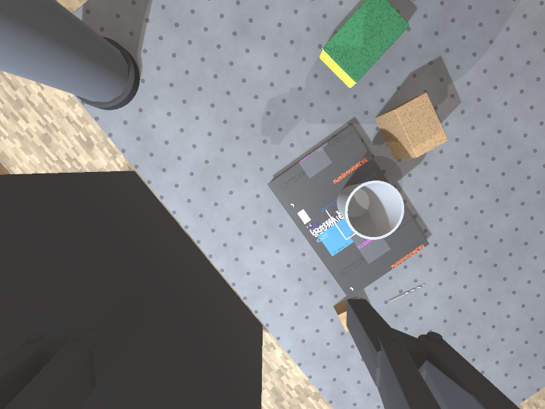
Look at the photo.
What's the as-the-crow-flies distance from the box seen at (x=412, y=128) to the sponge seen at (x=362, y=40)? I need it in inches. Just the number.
5.1
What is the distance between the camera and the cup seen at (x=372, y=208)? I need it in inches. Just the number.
16.1
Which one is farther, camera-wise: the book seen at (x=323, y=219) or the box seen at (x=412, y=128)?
book
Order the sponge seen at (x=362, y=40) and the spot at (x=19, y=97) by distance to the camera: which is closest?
sponge seen at (x=362, y=40)
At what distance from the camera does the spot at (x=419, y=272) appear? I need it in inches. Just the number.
17.9
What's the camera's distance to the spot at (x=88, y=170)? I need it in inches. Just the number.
50.0
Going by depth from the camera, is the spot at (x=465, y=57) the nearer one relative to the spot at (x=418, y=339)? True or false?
False
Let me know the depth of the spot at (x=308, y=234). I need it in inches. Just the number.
16.8
